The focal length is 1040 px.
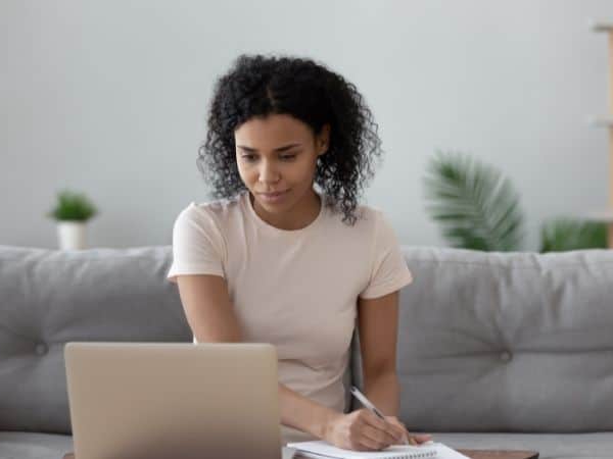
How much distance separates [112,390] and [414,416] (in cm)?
100

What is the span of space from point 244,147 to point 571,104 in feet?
9.76

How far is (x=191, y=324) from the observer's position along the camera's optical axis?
5.76 ft

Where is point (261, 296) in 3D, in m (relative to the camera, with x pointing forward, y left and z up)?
(1.81, 0.08, -0.12)

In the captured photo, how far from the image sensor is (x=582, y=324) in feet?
7.17

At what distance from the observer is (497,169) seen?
14.3ft

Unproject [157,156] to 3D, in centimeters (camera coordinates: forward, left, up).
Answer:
(431, 61, 30)

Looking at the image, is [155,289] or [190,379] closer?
[190,379]

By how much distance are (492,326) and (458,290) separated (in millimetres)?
105

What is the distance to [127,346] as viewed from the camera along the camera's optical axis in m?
1.28

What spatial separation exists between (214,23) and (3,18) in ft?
2.82

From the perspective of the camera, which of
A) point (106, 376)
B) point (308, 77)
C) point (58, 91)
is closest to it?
point (106, 376)

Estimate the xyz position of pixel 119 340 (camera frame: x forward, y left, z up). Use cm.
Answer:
(216, 39, -23)

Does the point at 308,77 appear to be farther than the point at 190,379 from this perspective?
Yes

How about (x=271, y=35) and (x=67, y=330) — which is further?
(x=271, y=35)

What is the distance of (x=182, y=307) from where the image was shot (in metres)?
2.17

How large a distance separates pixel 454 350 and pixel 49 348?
2.77ft

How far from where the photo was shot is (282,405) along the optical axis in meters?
1.65

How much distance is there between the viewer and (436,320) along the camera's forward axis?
2.18m

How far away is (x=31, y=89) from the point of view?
4270mm

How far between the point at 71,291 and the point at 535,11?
9.23 ft

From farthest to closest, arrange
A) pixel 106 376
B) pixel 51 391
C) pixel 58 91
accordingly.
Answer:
pixel 58 91
pixel 51 391
pixel 106 376

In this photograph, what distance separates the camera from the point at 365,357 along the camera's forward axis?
1.88 m
